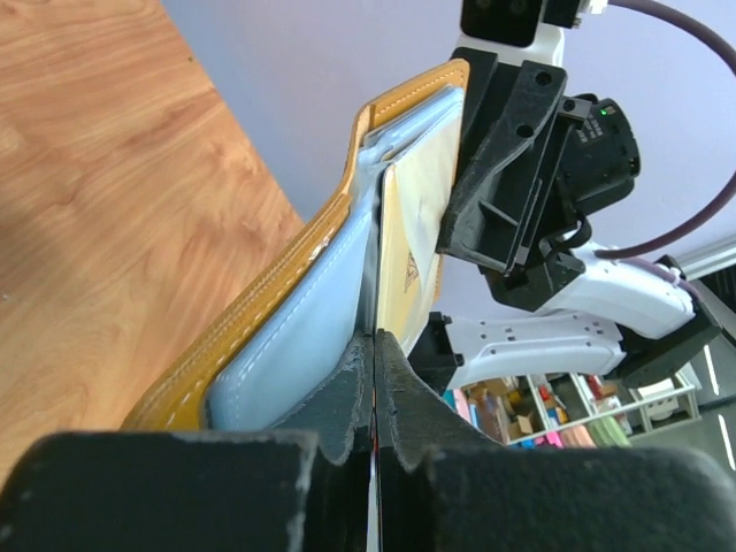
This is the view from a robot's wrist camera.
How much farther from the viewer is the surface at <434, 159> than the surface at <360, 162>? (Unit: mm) 31 mm
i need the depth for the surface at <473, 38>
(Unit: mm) 265 mm
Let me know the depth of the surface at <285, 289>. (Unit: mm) 98 mm
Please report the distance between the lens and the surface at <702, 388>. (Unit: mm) 4135 mm
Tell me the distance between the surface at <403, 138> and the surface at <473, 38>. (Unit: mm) 168 mm
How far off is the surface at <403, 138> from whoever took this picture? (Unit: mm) 132 mm
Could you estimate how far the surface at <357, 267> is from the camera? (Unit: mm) 117 mm
